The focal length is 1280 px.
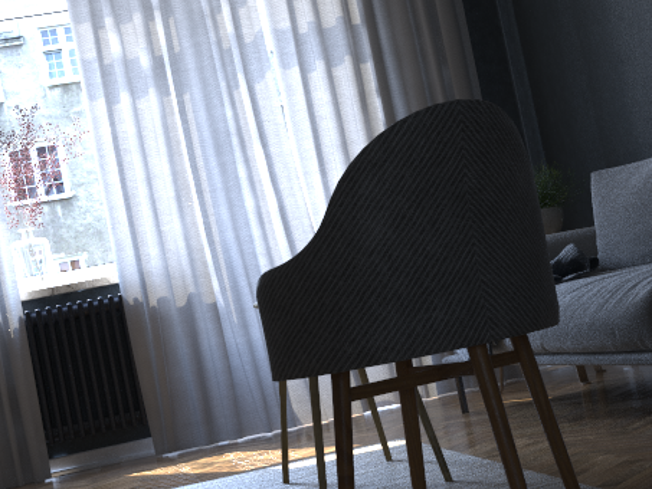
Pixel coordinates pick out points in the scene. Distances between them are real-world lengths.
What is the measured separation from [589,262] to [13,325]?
2.61m

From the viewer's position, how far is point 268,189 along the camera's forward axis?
229 inches

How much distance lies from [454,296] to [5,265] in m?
3.60

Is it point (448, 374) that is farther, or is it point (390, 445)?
point (390, 445)

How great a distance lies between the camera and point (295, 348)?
2.45 metres

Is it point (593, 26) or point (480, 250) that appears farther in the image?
point (593, 26)

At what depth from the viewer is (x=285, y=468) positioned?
3746mm

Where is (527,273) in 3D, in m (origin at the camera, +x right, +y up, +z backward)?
(0.39, -0.06, -2.47)

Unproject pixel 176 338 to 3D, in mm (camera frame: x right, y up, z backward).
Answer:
(-669, -421, -5699)

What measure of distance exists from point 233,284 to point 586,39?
6.11 ft

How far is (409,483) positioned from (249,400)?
2.53m

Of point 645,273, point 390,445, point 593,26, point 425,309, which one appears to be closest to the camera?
point 425,309

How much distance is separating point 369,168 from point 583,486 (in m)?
0.87

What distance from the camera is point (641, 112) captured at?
196 inches

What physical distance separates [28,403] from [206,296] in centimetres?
90

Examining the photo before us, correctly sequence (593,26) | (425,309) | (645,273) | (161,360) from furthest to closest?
(161,360) → (593,26) → (645,273) → (425,309)

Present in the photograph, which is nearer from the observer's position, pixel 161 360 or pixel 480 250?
pixel 480 250

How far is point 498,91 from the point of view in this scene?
625 centimetres

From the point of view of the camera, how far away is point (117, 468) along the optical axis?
215 inches

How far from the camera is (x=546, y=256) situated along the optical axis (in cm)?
257

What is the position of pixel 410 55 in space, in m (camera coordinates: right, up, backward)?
(0.40, 0.88, -5.96)

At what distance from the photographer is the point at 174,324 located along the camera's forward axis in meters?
5.70

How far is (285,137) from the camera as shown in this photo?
586cm
